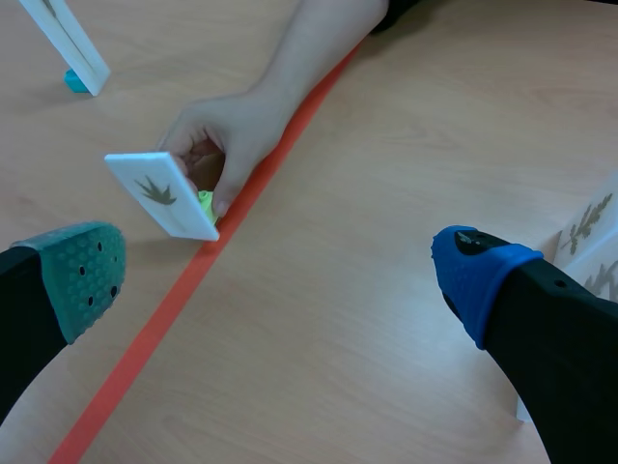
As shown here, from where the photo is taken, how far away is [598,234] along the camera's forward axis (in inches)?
9.37

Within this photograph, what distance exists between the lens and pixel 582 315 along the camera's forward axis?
0.07m

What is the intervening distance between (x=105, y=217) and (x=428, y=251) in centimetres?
30.8

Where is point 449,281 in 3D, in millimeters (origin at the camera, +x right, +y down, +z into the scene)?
(37, 14, 105)

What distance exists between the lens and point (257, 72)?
46.2 cm

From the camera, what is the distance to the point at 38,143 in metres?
0.43

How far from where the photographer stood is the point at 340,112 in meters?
0.42

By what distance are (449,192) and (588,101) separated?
0.648 feet

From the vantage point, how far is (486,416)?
0.850 ft

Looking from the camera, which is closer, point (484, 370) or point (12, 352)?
point (12, 352)

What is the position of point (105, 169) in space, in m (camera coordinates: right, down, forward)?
(-0.224, -0.065, 0.401)

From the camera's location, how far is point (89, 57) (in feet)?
1.48

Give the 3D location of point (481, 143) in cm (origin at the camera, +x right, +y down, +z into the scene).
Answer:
(16.8, -8.8, 38.0)

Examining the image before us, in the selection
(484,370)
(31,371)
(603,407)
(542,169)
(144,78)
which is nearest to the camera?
(603,407)

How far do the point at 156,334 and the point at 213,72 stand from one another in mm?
327

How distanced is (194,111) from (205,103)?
0.01m

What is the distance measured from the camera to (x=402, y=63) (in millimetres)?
451

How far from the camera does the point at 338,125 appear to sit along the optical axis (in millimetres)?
408

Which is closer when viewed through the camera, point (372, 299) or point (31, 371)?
point (31, 371)

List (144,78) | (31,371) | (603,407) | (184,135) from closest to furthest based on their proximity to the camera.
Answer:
(603,407) → (31,371) → (184,135) → (144,78)

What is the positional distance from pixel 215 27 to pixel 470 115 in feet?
1.19

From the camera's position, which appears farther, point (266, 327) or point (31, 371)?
point (266, 327)

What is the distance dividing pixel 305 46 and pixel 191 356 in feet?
0.96
